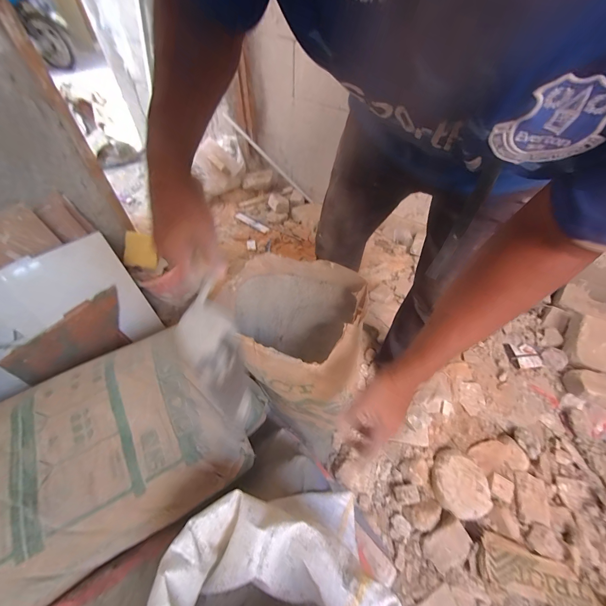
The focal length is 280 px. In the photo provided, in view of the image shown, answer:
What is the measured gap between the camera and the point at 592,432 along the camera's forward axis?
88.5 cm

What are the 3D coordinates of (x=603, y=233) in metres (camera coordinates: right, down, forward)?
(0.253, -0.058, 0.237)

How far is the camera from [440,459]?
82.1 centimetres

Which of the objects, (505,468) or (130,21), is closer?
(505,468)

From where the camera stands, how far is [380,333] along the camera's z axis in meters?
1.091

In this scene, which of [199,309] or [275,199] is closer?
[199,309]

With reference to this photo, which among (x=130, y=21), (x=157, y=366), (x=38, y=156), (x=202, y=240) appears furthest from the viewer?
(x=130, y=21)

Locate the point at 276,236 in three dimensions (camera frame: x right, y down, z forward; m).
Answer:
(-0.134, -0.331, 1.409)

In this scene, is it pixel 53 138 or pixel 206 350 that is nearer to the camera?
pixel 206 350

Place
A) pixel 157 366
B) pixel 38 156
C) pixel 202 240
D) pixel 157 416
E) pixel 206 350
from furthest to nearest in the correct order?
pixel 38 156
pixel 157 366
pixel 157 416
pixel 206 350
pixel 202 240

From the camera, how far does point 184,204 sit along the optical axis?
0.298 m

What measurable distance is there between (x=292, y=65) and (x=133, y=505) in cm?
145.6

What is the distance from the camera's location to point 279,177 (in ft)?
4.993

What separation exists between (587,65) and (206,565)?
59.0cm

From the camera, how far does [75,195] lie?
88.7cm

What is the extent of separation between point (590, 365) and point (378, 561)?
97.9 cm

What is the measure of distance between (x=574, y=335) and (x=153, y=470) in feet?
4.525

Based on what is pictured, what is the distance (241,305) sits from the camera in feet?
2.115

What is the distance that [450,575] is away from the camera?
2.207ft

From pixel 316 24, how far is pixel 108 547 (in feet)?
2.340

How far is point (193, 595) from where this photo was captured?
0.342 m

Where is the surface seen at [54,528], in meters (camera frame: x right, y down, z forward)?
(-0.373, 0.340, 0.424)

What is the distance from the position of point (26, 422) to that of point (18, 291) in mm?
409
